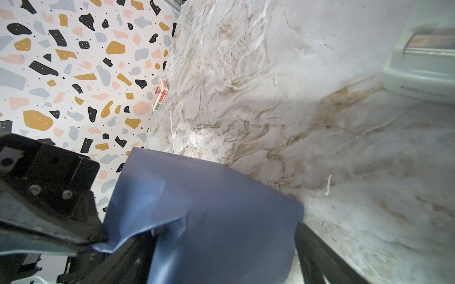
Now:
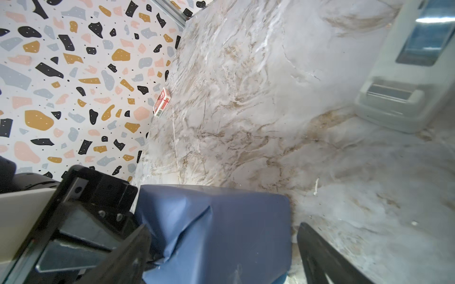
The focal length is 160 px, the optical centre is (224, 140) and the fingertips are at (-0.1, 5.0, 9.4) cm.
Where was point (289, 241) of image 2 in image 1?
[292, 252]
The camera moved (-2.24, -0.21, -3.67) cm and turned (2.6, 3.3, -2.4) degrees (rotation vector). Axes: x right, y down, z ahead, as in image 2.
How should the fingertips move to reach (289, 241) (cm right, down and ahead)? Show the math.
Match in image 1: (292, 252)
Lens distortion: small
With the camera's turn undone = (292, 252) rotated by (-2.6, -3.3, 2.4) degrees = (279, 263)
Disparity in y = 263 − 241 = 22 px
Pixels from centre = 263 − 140 = 123 px
Depth = (focal length × move down − pixels from centre × move ahead) ÷ disparity = (160 × (-0.21) − 123 × (-3.67)) ÷ 22 = (-33.6 − (-451.41)) ÷ 22 = 417.81 ÷ 22 = 19.0 cm
Right of the camera ≈ 7.9 cm
Down from the camera ≈ 11.4 cm
Offset = (right, down, depth) − fingertips = (7.9, 11.4, 19.0) − (-0.1, 5.0, 9.4) = (8.0, 6.4, 9.6) cm
Between the fingers? no
